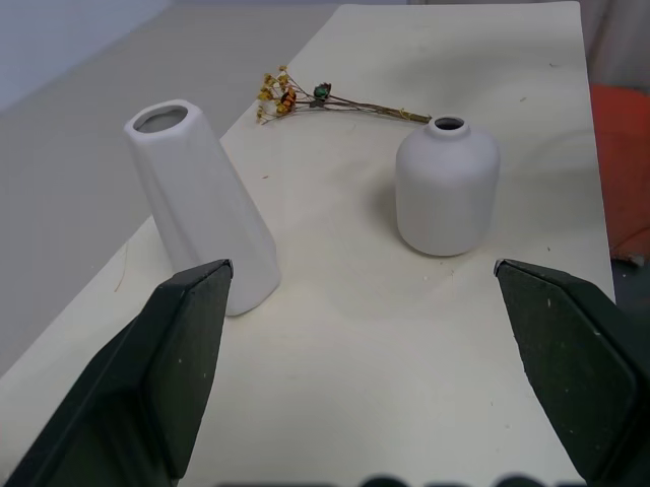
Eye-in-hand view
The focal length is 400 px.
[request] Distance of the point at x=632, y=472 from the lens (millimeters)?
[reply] I'd say 62 millimeters.
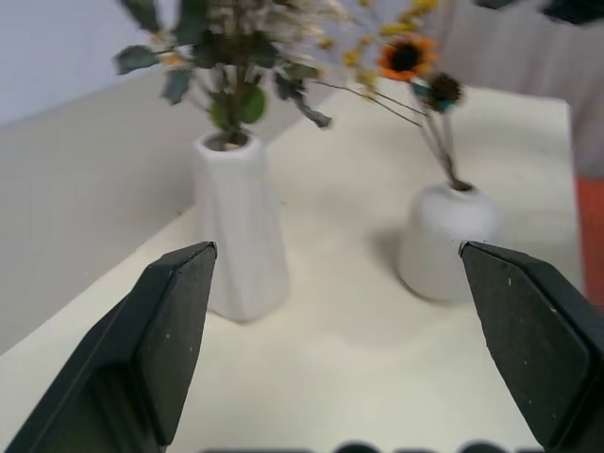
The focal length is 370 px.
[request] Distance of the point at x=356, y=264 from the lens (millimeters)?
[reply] I'd say 348 millimeters.
